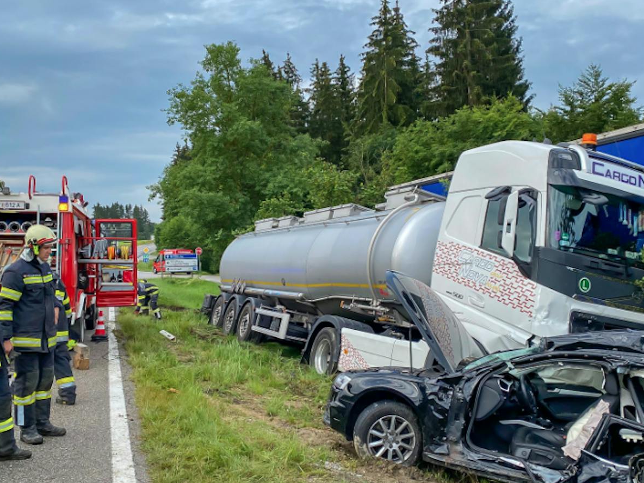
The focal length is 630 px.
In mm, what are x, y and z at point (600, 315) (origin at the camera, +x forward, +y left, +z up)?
(6175, -2747, -728)

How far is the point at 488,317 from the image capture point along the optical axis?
677 cm

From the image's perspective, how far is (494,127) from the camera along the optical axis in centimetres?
2575

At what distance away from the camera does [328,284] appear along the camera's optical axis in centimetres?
1035

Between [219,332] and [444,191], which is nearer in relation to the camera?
[444,191]

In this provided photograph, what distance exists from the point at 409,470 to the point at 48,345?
365 centimetres

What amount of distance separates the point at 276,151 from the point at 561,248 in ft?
105

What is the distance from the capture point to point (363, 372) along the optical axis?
5.71 metres

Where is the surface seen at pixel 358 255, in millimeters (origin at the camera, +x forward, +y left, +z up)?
(9563, -551, -220)

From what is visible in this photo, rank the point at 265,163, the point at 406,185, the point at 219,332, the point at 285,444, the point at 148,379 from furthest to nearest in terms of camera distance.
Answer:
the point at 265,163
the point at 219,332
the point at 406,185
the point at 148,379
the point at 285,444

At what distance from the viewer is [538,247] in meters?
6.32

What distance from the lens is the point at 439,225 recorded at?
8.56 m

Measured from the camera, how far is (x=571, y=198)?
6.41 metres

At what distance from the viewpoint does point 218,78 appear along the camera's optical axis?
122 feet

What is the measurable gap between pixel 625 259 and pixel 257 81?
106 ft

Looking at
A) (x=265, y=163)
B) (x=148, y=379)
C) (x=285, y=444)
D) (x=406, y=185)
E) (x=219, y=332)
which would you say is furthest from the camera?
(x=265, y=163)

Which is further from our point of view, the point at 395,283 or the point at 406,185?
the point at 406,185

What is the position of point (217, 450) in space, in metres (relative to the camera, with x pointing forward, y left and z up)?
(5.15, 0.86, -1.72)

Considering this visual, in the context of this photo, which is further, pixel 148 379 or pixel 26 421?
pixel 148 379

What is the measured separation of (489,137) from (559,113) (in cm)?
375

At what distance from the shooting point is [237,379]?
903 cm

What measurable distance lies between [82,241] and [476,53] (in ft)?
99.5

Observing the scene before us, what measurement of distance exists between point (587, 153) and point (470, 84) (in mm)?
31816
